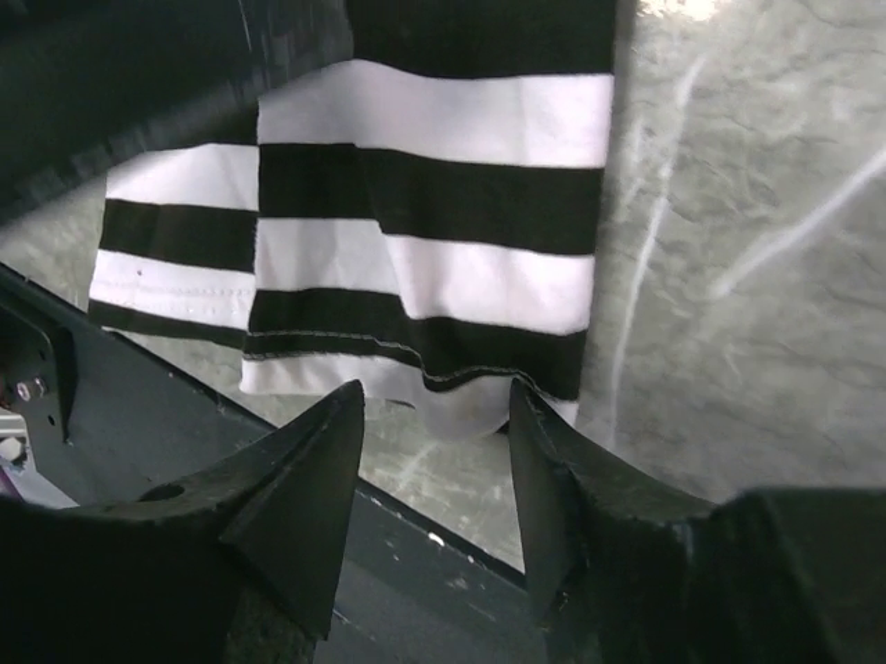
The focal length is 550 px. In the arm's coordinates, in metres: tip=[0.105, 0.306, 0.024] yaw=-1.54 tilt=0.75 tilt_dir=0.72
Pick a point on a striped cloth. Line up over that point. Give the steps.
Striped cloth: at (385, 231)
Spot straight below the gripper: (434, 396)
Error right in the image ≈ -0.011 m
Error up in the image ≈ 0.045 m
Image right, in the arm's axes = (cos(yaw), sin(yaw)) = (cos(-1.54), sin(-1.54)) = (0.031, -1.000)
Image up, in the arm's axes = (-sin(yaw), cos(yaw)) = (1.000, 0.031)
Move = error right · image right + error up · image up = -0.011 · (0.031, -1.000) + 0.045 · (1.000, 0.031) = (0.045, 0.012) m
New position = tip + move = (0.105, 0.306) + (0.045, 0.012) = (0.150, 0.318) m
Distance to move = √(0.045² + 0.012²) = 0.047 m
Lined up already (within 0.02 m)? 0.047 ≥ 0.02, so no
